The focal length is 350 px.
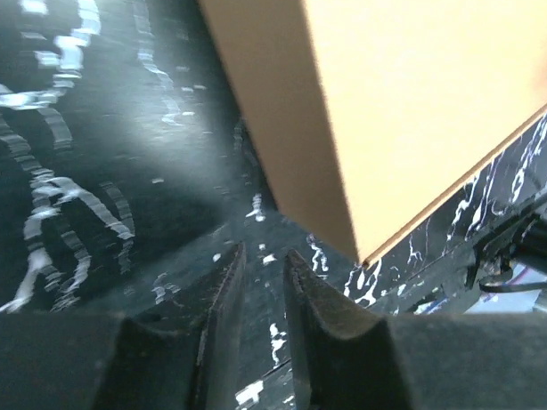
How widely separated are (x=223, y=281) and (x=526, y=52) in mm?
156

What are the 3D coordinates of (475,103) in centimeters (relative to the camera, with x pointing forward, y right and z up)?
(14.1, 8.1, 4.1)

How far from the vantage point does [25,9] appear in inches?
3.92

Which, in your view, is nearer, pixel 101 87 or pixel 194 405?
pixel 194 405

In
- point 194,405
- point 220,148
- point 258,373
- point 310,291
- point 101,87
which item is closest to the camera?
point 194,405

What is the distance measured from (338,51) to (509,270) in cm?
39.8

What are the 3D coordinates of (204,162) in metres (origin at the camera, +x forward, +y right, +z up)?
(0.152, -0.030, 0.019)

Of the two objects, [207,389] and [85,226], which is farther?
[85,226]

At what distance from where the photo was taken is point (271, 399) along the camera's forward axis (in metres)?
0.26

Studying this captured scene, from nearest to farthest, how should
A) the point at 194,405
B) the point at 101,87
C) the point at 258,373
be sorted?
the point at 194,405, the point at 101,87, the point at 258,373

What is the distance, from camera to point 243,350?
8.55 inches

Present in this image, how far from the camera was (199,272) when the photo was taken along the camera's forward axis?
0.17m

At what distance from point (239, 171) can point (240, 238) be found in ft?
0.12

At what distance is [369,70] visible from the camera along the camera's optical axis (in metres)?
0.10

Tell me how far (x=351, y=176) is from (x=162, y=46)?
82 mm

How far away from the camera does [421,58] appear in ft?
0.37

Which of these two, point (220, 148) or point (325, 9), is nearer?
point (325, 9)

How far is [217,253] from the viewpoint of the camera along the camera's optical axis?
0.576 feet

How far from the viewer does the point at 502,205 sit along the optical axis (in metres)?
0.38

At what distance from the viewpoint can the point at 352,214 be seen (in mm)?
123

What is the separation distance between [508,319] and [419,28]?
0.10 meters

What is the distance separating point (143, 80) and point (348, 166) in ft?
0.26

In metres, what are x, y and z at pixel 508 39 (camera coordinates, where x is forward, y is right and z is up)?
(0.137, 0.091, 0.064)
